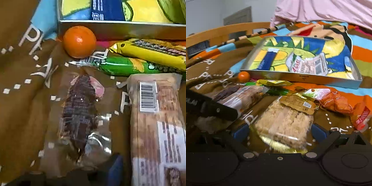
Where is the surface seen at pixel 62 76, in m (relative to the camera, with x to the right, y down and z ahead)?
(-0.028, -0.015, 0.214)

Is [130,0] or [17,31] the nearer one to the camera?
[17,31]

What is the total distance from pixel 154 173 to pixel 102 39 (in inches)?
6.65

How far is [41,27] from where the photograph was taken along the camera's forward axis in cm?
22.9

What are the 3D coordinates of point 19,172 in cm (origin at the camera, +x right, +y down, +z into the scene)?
(-5.4, 5.3, 15.5)

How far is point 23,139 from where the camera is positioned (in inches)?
6.40

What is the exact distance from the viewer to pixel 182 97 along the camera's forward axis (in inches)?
8.36

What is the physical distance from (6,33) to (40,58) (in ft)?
0.130

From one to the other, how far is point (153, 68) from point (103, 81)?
5.1 cm

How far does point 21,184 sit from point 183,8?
0.255 meters

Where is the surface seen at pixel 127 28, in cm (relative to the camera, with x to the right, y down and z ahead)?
(3.5, -6.8, 24.5)

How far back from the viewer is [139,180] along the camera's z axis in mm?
124

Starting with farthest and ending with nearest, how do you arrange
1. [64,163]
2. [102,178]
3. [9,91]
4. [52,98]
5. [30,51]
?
[30,51] > [52,98] > [9,91] > [64,163] > [102,178]

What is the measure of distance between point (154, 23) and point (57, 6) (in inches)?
4.19

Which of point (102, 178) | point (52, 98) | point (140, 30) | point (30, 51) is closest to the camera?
point (102, 178)

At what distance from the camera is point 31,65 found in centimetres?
19.9

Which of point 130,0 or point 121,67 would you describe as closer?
point 121,67

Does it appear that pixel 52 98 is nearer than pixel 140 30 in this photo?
Yes

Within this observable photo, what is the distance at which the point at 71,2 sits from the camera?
28.4cm

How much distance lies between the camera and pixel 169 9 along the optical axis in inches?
11.62

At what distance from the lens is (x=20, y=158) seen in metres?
0.158

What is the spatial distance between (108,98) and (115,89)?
1.5cm

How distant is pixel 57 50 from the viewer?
22.2 centimetres
